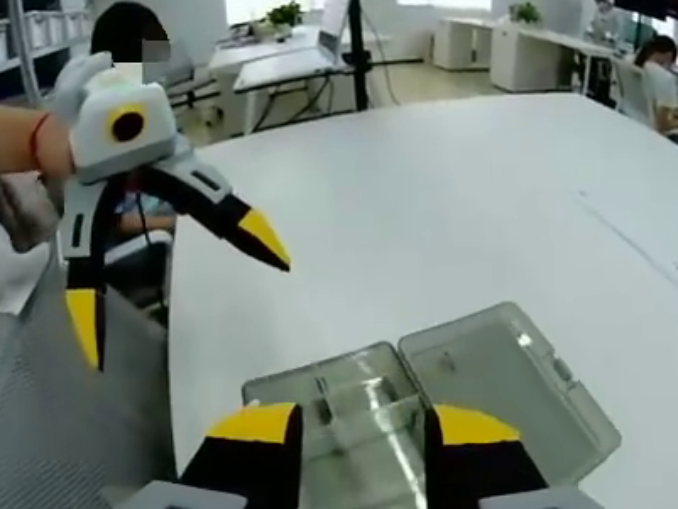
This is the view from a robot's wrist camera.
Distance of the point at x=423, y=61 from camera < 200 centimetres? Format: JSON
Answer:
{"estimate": false}
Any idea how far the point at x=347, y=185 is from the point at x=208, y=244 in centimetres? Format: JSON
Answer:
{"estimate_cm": 21.9}
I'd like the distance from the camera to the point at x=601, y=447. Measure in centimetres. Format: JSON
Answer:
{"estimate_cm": 17.5}
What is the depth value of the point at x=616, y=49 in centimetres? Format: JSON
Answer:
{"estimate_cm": 231.7}
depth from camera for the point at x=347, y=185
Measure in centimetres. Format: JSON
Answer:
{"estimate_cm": 52.7}
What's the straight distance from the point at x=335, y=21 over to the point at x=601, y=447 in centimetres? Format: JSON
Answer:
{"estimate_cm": 95.1}
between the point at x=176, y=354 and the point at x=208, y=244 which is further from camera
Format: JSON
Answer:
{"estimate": "point at x=208, y=244"}
